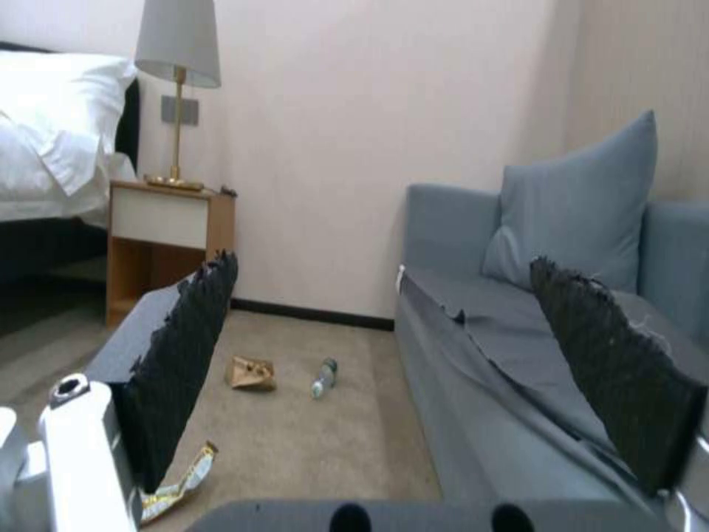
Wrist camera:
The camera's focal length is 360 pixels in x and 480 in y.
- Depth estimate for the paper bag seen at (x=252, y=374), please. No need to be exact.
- 1.1m
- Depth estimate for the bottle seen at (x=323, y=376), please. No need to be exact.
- 1.2m
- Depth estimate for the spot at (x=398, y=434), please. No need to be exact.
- 1.0m
